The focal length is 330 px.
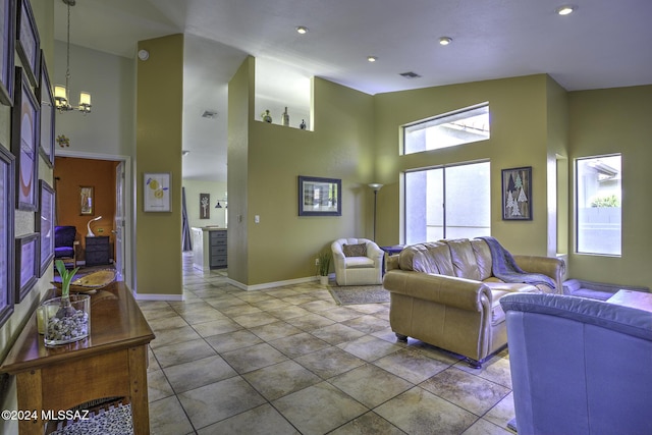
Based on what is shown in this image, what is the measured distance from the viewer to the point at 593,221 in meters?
5.32

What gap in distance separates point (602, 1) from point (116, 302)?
4722mm

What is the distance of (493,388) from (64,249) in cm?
846

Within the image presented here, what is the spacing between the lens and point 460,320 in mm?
2691

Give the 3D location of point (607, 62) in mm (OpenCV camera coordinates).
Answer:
(3726, -2049, 4324)

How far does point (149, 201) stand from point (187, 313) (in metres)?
1.83

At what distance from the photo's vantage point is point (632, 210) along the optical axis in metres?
4.89

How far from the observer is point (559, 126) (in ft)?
17.0

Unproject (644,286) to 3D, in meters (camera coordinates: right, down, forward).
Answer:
(4.70, 1.02, 4.82)

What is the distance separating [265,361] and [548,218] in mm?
4436

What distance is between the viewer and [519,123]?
502cm

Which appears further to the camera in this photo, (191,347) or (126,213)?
(126,213)

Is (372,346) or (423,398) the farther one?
(372,346)

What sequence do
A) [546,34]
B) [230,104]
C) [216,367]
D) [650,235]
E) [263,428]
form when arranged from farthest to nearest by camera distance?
1. [230,104]
2. [650,235]
3. [546,34]
4. [216,367]
5. [263,428]

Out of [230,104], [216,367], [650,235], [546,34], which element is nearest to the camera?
[216,367]

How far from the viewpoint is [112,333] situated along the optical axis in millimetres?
1406

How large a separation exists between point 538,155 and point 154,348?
18.0 ft

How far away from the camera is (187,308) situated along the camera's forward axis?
4.44 meters

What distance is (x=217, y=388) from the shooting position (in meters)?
2.34

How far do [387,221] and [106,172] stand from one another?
724 centimetres

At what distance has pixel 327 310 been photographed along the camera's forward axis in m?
4.31

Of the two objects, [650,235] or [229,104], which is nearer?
[650,235]

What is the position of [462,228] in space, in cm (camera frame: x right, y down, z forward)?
(239, 20, 574)
